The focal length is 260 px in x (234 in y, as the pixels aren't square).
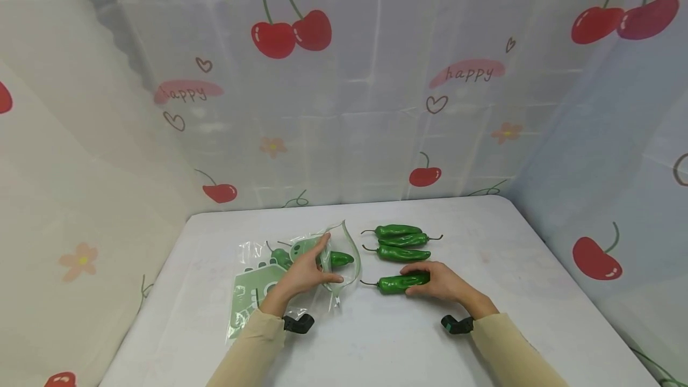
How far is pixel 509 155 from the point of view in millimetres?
721

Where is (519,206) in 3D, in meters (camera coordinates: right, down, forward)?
(0.532, 0.044, 0.766)

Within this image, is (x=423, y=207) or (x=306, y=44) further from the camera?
(x=423, y=207)

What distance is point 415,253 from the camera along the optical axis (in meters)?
0.62

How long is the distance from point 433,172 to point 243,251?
58.9 cm

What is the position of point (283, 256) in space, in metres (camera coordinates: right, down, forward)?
(-0.144, 0.173, 0.637)

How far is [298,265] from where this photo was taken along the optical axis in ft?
1.71

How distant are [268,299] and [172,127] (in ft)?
1.60

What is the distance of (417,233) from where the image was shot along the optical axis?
686mm

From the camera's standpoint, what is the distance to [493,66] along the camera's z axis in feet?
1.77

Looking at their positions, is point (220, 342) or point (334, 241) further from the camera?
point (334, 241)

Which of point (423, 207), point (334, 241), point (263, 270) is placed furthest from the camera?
point (423, 207)

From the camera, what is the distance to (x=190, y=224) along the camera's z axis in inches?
30.52

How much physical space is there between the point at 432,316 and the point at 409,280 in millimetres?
87

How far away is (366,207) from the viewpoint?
2.676 feet

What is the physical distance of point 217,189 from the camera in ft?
2.47

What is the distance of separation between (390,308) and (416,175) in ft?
1.34

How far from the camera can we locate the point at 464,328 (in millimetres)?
474

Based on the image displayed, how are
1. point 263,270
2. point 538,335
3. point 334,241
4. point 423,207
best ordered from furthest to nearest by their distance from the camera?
point 423,207
point 334,241
point 263,270
point 538,335

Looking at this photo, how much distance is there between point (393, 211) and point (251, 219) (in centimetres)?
43.9

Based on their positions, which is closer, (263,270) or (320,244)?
(320,244)

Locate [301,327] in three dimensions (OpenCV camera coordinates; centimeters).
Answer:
(-7.4, 27.4, 47.3)

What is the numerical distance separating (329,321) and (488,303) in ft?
1.04
